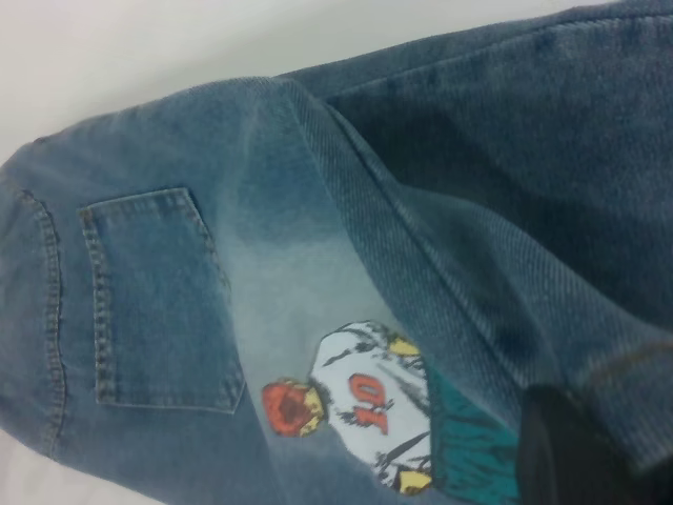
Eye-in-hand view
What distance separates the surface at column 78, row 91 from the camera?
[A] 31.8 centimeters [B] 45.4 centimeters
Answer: [B]
